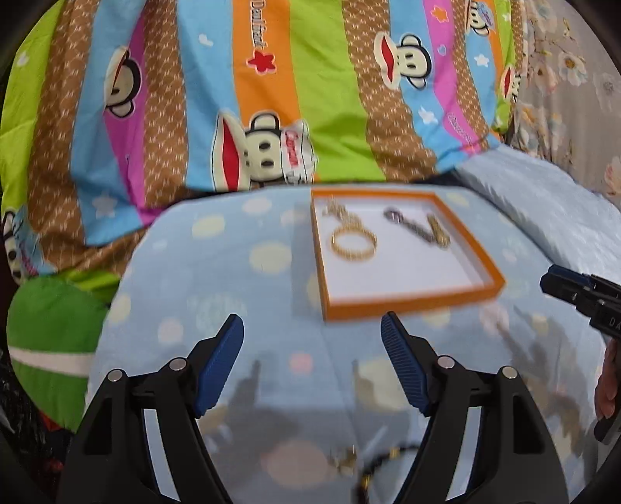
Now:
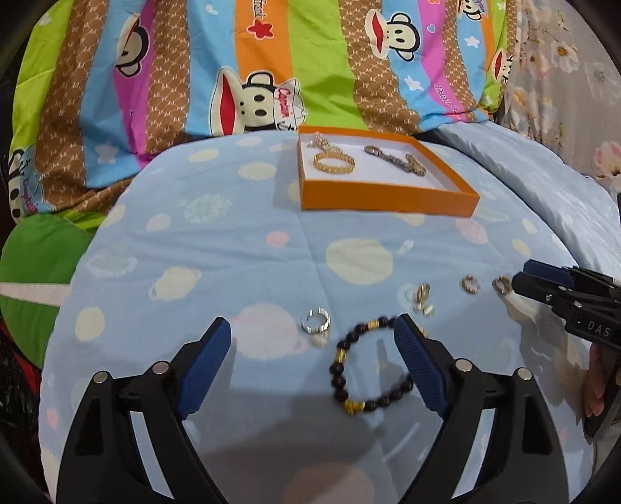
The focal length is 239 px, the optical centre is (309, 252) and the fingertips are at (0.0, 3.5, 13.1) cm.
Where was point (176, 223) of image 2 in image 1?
[189, 333]
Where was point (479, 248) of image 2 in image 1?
[501, 342]
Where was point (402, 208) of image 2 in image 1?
[428, 307]
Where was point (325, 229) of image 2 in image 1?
[350, 349]
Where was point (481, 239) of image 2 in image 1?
[503, 328]
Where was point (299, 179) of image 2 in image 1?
[318, 272]
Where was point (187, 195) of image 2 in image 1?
[196, 291]
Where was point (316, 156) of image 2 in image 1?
[334, 233]
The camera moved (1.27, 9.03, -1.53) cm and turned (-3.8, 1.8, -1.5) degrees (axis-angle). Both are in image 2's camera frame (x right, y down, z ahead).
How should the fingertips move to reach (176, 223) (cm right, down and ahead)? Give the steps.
Match in image 1: (189, 333)
Lens distortion: too large to triangulate
Estimated depth ≈ 21.0 cm
Right of the camera ≈ -13.3 cm
Down from the camera ≈ -2.9 cm
From the fingertips = (right, down, depth) - fingertips = (-13.3, -2.9, 21.0) - (0.0, 3.5, 13.1) = (-13.3, -6.4, 7.9) cm
Between the fingers? no
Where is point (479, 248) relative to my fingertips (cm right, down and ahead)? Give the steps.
Match in image 1: (501, 342)
Lens distortion: too large to triangulate
Estimated depth ≈ 20.4 cm
Right of the camera ≈ 17.8 cm
Down from the camera ≈ -0.3 cm
From the fingertips = (right, down, depth) - fingertips = (17.8, -0.3, 20.4) - (0.0, 3.5, 13.1) = (17.8, -3.8, 7.3) cm
Between the fingers? no
